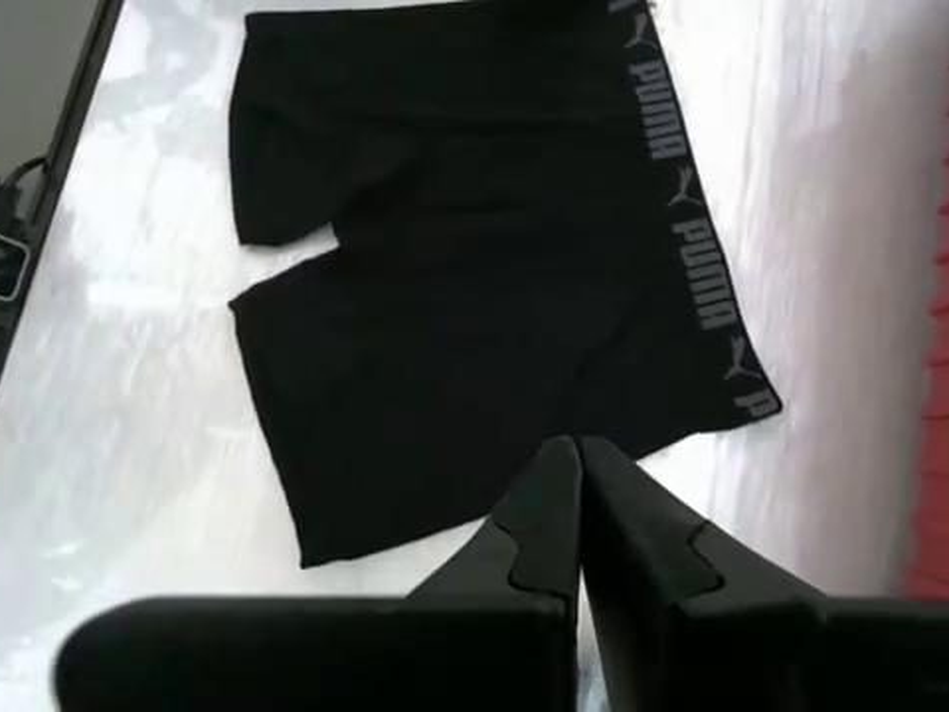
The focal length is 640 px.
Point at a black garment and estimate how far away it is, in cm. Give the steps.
Location: (513, 317)
Edge pixels: (235, 310), (690, 157)
Size in the image = √((690 - 235)² + (310 - 157)²) = 480 px
Actual size ≈ 34.6 cm
Depth = focal length · actual size / size in the image = 640 · 34.6 / 480 = 46.1 cm
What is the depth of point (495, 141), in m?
0.47
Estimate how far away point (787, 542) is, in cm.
40.3
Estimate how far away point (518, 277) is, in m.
0.45
